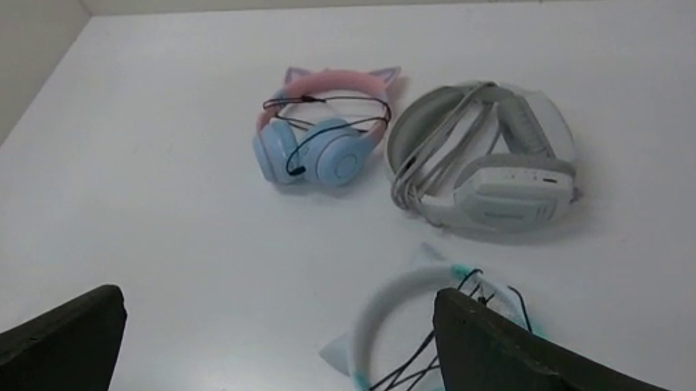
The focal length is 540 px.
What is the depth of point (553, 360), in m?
0.091
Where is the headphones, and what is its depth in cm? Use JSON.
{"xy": [516, 190], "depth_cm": 52.6}
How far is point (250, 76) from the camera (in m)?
0.859
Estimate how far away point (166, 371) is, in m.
0.635
